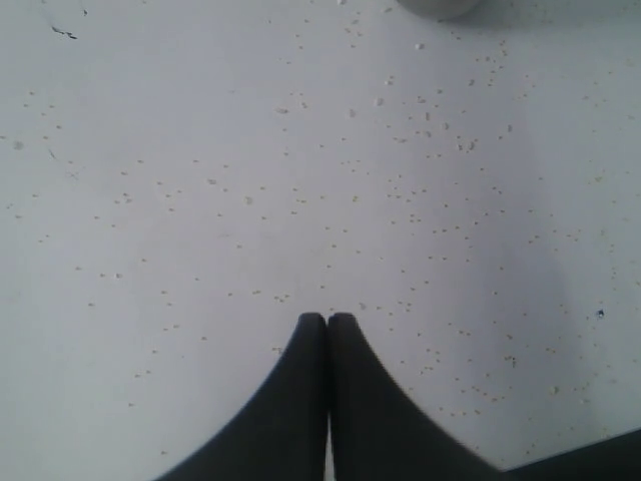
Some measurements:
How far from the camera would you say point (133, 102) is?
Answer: Looks like 280 millimeters.
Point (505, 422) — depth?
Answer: Looks like 296 millimeters.
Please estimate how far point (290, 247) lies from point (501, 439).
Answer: That's roughly 169 millimeters.
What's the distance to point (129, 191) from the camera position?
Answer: Its depth is about 275 millimeters.
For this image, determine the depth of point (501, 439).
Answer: Around 294 millimeters.
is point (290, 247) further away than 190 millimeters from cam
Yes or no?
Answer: yes
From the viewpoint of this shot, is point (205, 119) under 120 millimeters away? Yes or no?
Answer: no
